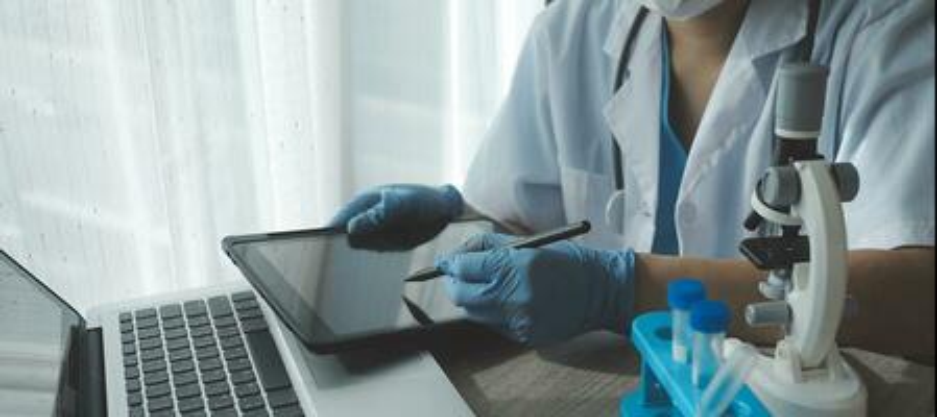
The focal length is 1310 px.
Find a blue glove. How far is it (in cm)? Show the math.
Pixel: (541, 288)
Opposite edges: (437, 265), (631, 297)
Size in the image = √((631 - 437)² + (297 - 265)²) = 197 px
Actual size ≈ 17.8 cm
Depth = focal length · actual size / size in the image = 1310 · 17.8 / 197 = 118.4 cm
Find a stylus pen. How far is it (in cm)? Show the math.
Pixel: (518, 244)
Opposite edges: (405, 280), (591, 226)
Size in the image = √((591 - 405)² + (280 - 226)²) = 194 px
Actual size ≈ 18.2 cm
Depth = focal length · actual size / size in the image = 1310 · 18.2 / 194 = 122.9 cm
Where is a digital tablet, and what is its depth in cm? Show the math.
Pixel: (349, 286)
Opposite edges: (245, 276), (464, 313)
Size in the image = √((464 - 245)² + (313 - 276)²) = 222 px
Actual size ≈ 20.6 cm
Depth = focal length · actual size / size in the image = 1310 · 20.6 / 222 = 121.6 cm
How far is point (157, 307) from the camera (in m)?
1.27
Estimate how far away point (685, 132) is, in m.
1.51
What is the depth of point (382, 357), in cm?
112.6
